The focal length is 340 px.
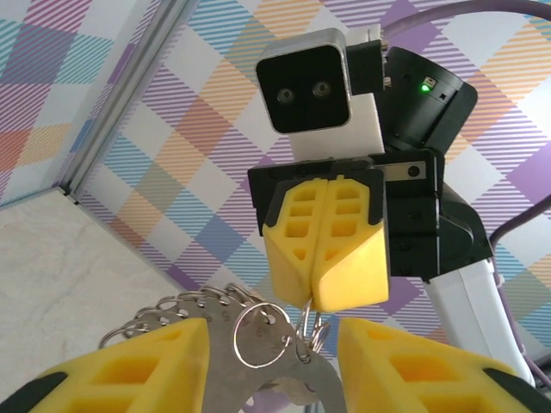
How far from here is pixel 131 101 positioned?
68.0 cm

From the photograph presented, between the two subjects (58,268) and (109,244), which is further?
(109,244)

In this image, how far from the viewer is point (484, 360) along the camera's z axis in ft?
0.220

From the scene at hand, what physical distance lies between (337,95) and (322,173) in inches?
1.60

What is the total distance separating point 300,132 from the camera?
178 millimetres

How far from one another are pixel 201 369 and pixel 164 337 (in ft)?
0.045

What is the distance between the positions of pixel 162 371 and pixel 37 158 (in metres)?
0.696

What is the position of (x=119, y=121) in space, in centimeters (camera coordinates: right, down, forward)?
(-31.6, -17.9, 70.1)

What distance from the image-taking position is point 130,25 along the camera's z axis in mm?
560

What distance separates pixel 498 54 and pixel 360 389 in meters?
0.647

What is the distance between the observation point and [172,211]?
763 mm

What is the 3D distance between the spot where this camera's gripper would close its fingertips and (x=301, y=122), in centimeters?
11.4

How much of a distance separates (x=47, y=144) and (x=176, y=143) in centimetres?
23.1

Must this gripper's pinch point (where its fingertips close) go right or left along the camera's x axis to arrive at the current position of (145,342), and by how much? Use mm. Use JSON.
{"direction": "left", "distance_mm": 29}

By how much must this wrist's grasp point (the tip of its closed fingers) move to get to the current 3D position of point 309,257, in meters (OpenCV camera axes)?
(0.014, -0.017, 0.033)

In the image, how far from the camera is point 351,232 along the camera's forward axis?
0.136 m

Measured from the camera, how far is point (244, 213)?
0.732 meters

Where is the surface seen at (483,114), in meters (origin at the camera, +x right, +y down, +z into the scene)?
(0.365, -0.159, 0.574)

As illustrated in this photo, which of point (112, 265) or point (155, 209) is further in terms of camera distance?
point (155, 209)

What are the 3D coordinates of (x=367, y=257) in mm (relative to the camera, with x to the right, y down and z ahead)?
(36, 19, 126)

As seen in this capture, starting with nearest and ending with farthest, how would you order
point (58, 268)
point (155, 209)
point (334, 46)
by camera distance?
point (334, 46)
point (58, 268)
point (155, 209)

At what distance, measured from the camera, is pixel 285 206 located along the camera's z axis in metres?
0.153

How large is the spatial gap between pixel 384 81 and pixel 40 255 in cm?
63.5

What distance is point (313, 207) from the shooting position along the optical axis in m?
0.148

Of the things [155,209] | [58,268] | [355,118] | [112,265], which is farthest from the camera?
[155,209]

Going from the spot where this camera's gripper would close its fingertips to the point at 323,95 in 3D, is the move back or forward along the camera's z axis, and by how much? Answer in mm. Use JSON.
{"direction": "forward", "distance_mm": 70}

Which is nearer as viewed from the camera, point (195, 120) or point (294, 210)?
point (294, 210)
